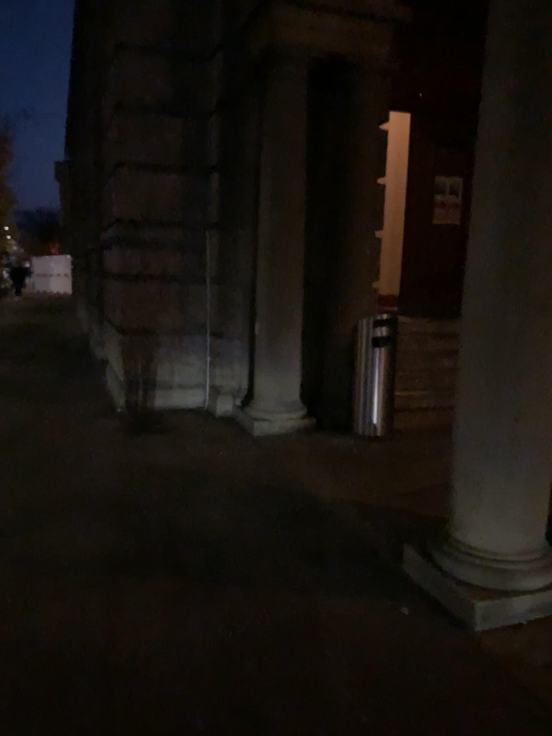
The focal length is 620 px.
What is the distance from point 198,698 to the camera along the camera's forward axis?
6.70 ft

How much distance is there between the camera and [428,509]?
3.69 metres

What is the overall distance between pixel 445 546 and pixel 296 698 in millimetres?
1014

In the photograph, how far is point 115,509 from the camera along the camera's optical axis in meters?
3.58

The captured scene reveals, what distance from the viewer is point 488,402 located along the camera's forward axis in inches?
101

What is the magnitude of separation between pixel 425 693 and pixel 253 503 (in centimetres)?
178

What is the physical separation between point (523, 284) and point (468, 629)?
54.2 inches

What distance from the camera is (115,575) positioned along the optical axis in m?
2.83

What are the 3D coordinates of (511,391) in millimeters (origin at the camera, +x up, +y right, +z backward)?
(-125, 952, -2479)

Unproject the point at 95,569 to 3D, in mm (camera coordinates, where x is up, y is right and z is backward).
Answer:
(-976, -839, -2875)

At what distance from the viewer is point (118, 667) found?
2.19 metres

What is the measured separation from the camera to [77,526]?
334cm

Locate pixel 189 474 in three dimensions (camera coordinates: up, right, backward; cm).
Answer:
(-78, -58, -422)

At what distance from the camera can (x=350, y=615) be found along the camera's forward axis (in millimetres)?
2537

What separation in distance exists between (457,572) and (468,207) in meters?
1.54

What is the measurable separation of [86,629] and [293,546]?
112 cm

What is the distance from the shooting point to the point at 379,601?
2650mm
